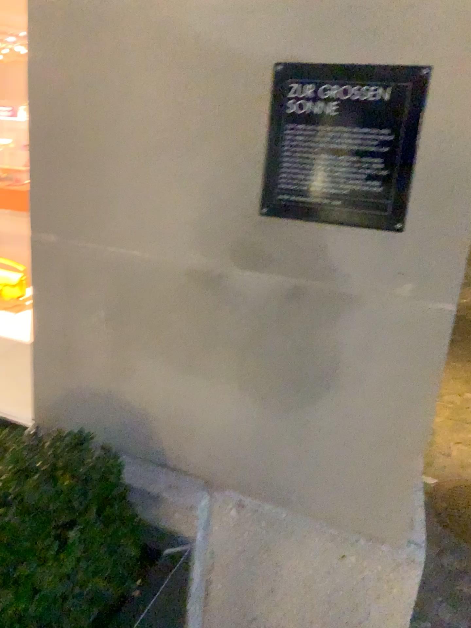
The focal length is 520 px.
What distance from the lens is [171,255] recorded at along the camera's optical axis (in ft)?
3.78

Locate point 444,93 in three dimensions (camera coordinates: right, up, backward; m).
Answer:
(0.36, 0.36, -0.88)

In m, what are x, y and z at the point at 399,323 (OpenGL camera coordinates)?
(0.32, -0.03, -1.00)

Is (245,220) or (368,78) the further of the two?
(245,220)

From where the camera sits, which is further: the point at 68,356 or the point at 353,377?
the point at 68,356

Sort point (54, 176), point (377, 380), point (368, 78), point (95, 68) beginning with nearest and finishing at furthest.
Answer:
point (368, 78) < point (377, 380) < point (95, 68) < point (54, 176)

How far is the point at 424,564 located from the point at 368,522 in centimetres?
117

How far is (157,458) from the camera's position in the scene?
4.24 ft

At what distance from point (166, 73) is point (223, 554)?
1.08 metres

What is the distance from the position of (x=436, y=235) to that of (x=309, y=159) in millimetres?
274

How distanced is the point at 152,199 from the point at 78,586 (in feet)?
2.53

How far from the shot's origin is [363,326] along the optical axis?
3.36ft

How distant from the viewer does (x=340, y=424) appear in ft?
3.58

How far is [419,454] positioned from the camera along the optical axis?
104 cm

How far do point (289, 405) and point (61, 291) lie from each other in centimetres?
62

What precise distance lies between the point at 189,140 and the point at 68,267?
432 mm

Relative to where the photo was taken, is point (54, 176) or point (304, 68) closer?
point (304, 68)

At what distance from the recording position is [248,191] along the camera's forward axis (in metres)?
1.06

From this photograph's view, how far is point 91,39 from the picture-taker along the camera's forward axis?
111 centimetres

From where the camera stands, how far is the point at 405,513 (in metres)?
1.09

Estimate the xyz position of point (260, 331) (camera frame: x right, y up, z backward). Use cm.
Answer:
(5, -5, -112)

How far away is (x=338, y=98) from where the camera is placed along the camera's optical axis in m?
0.95

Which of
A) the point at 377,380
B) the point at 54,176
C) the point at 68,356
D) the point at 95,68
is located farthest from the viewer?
the point at 68,356
